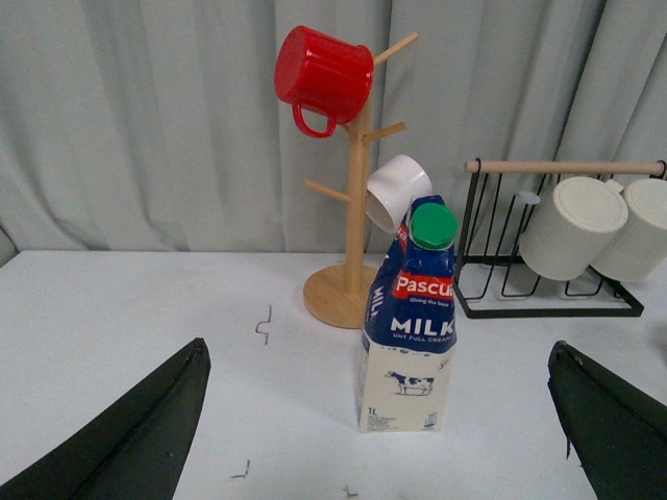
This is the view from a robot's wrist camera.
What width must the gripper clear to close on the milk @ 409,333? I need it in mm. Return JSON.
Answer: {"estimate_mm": 70}
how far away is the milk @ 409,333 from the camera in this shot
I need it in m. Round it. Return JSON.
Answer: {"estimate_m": 0.30}
